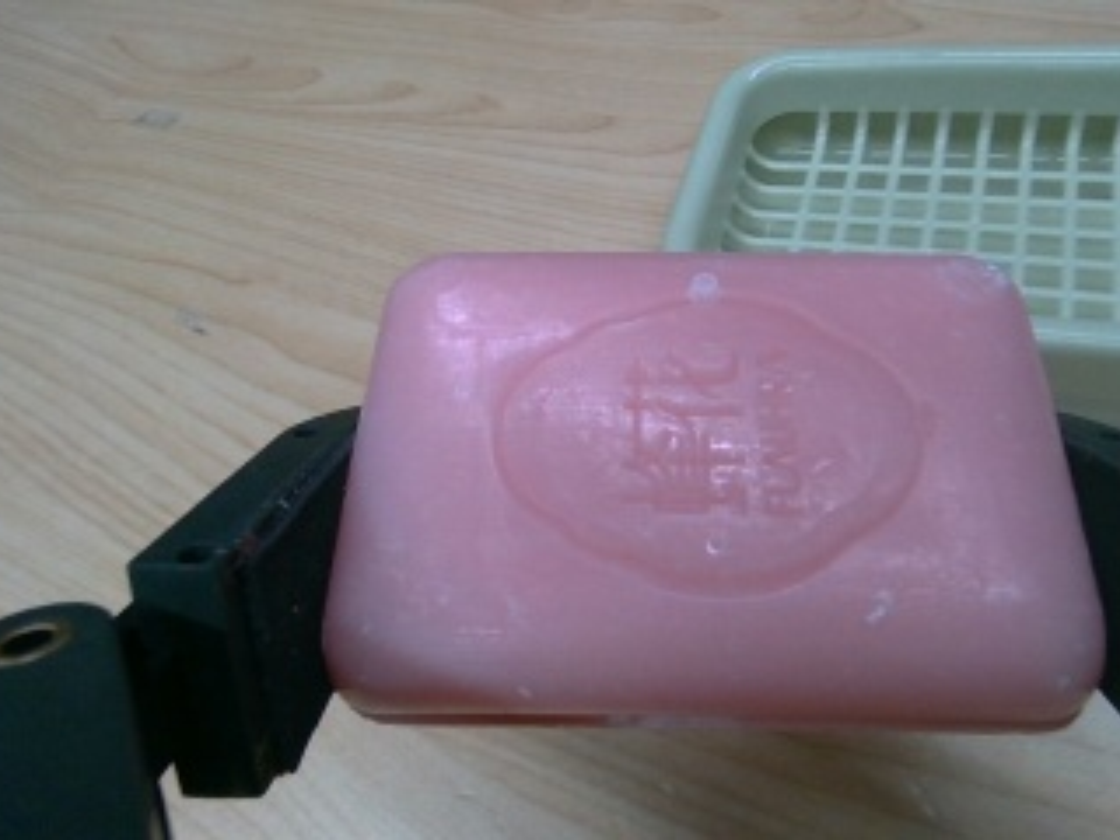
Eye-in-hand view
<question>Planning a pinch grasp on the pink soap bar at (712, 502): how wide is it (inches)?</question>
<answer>1.9 inches</answer>
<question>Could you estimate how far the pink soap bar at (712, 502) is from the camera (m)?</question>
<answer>0.072 meters</answer>
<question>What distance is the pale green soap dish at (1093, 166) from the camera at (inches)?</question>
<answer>6.9 inches</answer>
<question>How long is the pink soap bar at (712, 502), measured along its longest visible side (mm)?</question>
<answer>72 millimeters</answer>
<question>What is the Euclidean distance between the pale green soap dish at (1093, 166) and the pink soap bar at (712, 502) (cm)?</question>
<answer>15.8 centimeters</answer>
